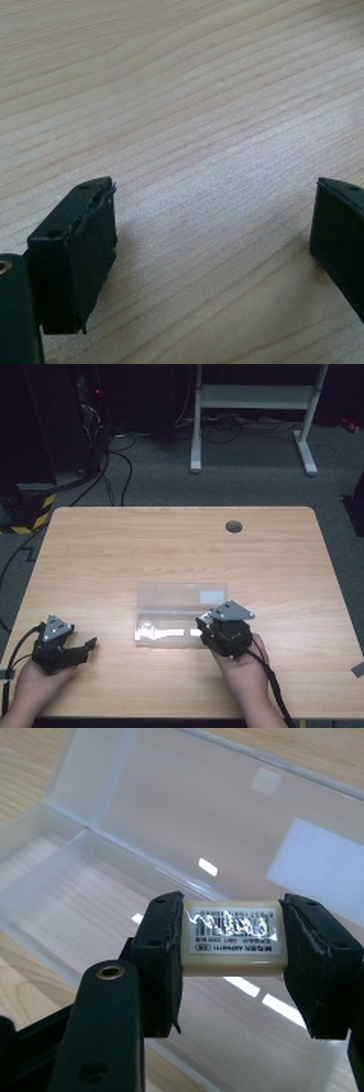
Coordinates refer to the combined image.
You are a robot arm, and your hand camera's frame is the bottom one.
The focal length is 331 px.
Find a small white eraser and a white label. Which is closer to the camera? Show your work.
Small white eraser: at (234, 939), depth ~ 9.5 cm
White label: at (339, 872), depth ~ 14.5 cm
Comparison: 9.5 < 14.5
Closer to the camera: small white eraser
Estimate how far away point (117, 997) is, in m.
0.062
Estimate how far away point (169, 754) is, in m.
0.176
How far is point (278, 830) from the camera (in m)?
0.155
